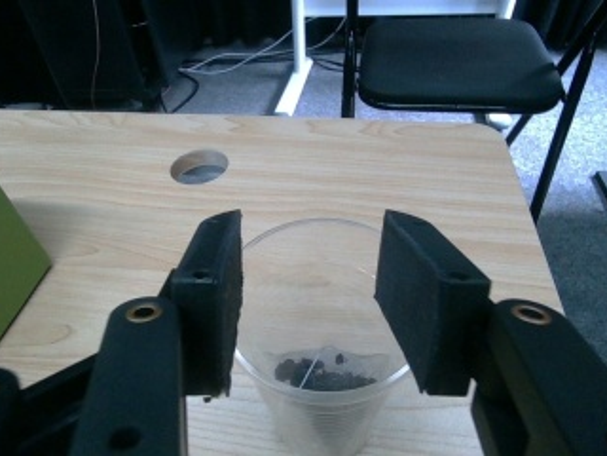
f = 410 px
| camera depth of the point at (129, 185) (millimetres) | 330 |
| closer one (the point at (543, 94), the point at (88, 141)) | point at (88, 141) |
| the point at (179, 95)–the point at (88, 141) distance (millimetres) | 1477 |
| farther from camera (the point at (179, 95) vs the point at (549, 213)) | point at (179, 95) |
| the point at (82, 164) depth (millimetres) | 353 |
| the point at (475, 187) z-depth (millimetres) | 314 |
